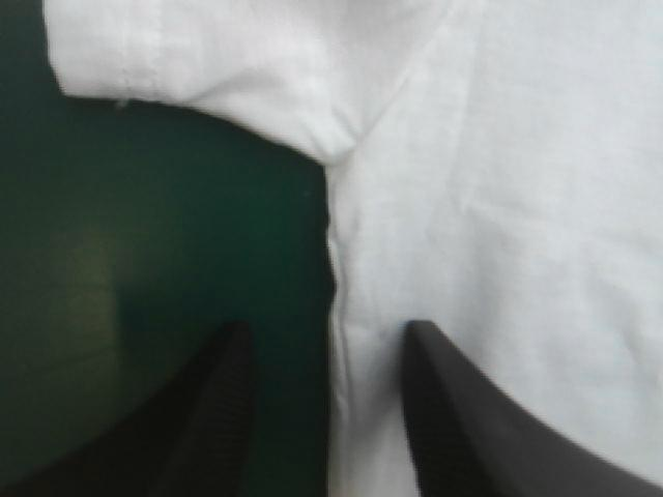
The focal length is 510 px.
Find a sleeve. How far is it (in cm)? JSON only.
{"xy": [305, 72], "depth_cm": 10.9}
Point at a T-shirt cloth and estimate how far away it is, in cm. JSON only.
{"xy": [482, 134], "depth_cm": 11.7}
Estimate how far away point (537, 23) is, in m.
0.114
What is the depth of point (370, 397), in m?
0.122
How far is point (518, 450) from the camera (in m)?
0.069
